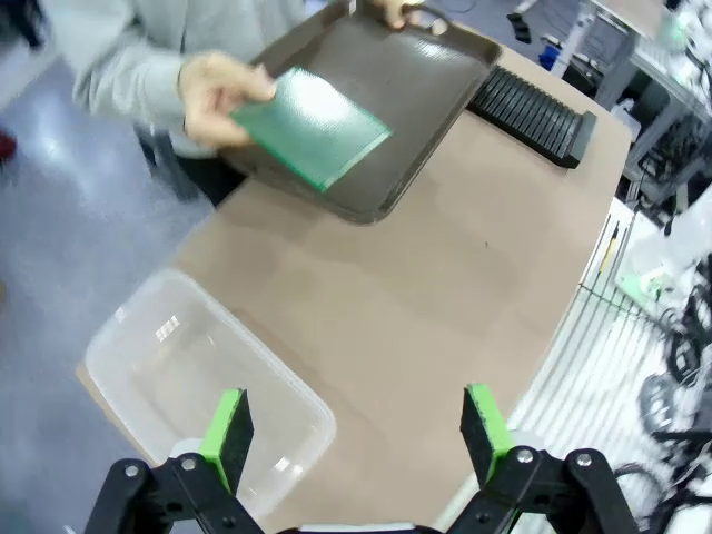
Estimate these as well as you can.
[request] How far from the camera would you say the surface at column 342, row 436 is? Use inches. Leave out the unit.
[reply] 21.5
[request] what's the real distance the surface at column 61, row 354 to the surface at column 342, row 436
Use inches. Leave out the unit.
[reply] 56.8
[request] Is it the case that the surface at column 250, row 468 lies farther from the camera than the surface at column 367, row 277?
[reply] No.
